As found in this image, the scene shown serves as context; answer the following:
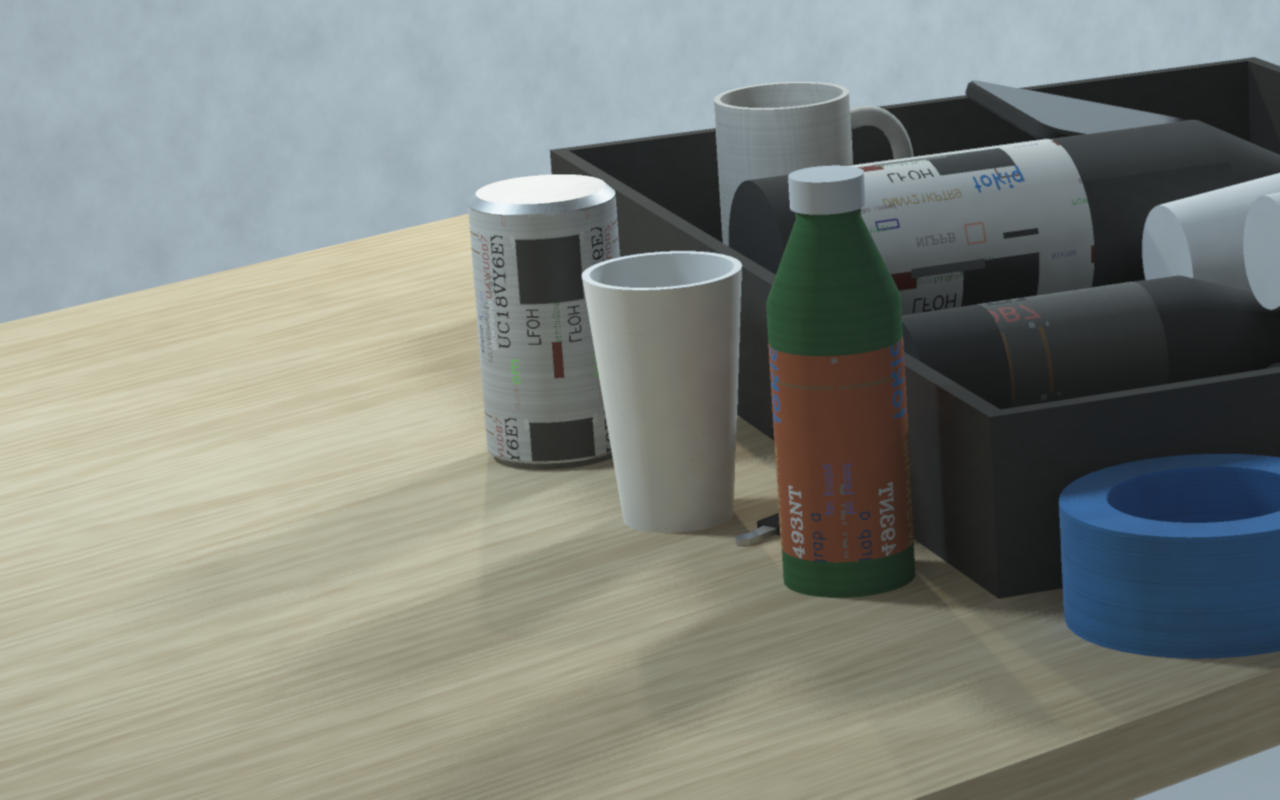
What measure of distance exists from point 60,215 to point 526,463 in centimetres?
236.3

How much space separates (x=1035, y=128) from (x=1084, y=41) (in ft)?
9.075

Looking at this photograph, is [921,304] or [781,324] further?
[921,304]

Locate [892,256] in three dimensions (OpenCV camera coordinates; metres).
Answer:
(0.119, -0.068, 2.108)

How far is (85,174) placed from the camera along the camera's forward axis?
4302mm

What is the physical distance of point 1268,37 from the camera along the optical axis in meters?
5.077

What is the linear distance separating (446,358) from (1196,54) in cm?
293.4

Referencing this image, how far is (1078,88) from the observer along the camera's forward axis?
7.818ft

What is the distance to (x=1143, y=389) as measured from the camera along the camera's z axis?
1.777 m

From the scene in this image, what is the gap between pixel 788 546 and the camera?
1797mm

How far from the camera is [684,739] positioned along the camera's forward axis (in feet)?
5.366

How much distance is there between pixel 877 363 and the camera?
5.795 ft

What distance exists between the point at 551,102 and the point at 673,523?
8.892 ft

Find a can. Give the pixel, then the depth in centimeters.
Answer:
(541, 317), 197.5 centimeters

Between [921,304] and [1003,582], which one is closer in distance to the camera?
[1003,582]

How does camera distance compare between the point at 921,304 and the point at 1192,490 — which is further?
the point at 921,304

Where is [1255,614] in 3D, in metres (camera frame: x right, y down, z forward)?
(0.232, 0.081, 1.680)

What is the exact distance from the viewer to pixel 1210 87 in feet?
7.896
